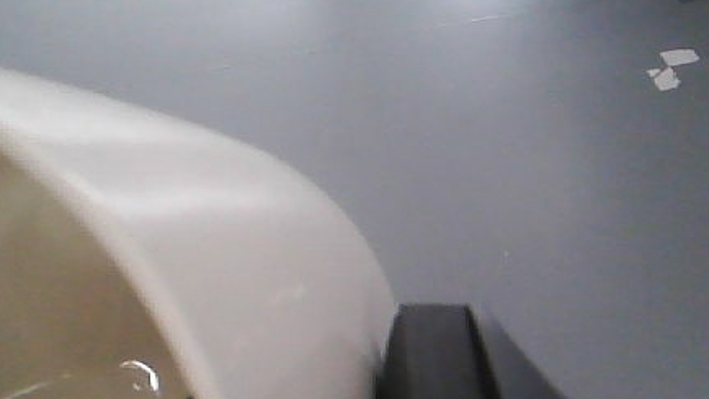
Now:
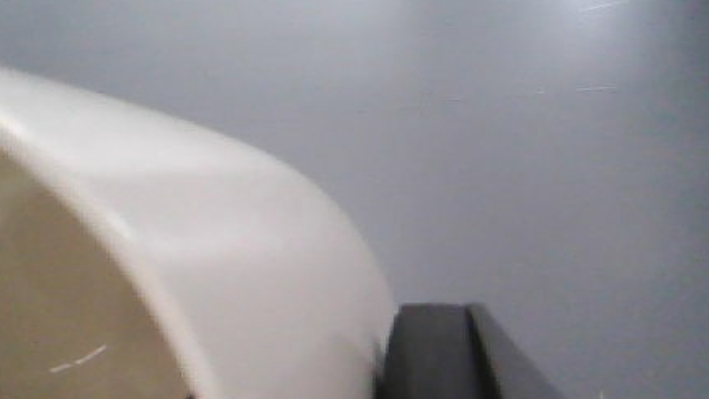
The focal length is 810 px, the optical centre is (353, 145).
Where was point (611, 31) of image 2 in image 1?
out of view
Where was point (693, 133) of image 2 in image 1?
[569, 43]
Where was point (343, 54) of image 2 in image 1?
[259, 10]
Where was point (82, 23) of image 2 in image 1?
[1, 5]
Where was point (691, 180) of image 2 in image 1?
[570, 79]
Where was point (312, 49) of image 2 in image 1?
[229, 8]
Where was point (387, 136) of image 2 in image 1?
[307, 72]
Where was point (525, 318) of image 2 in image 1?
[441, 199]
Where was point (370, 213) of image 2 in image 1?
[297, 135]
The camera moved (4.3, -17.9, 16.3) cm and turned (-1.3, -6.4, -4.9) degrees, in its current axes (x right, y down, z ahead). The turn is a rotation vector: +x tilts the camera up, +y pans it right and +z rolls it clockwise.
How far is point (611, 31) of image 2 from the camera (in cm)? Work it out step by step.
In image 1: out of view, so can't triangulate
Estimated depth ≈ 170.2 cm
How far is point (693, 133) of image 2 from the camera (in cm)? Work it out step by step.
In image 1: (569, 43)
Lens distortion: small
Without the rotation = (569, 43) rotated by (1.3, 6.4, 4.9) degrees = (679, 44)
Shift in y = 44 − 133 = -89 px
Pixels from centre = 44 − 145 = -101 px
Depth = (focal length × move down − pixels from centre × move ahead) ÷ shift = (810 × (-17.9) − (-101) × 16.3) ÷ (-89) = (-14499 − (-1646.3)) ÷ (-89) = -12852.7 ÷ (-89) = 144.4 cm
